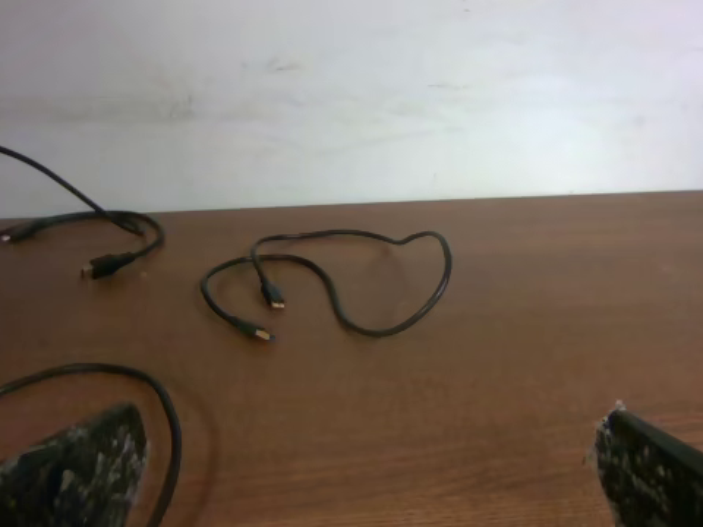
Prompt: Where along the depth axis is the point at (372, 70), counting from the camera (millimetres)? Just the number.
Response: 555

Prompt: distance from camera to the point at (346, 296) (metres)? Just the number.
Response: 0.447

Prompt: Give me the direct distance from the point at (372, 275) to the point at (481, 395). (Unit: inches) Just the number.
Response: 7.1

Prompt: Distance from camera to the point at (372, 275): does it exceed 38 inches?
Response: no

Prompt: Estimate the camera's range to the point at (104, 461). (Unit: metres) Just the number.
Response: 0.083

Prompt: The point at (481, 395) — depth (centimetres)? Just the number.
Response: 33.1

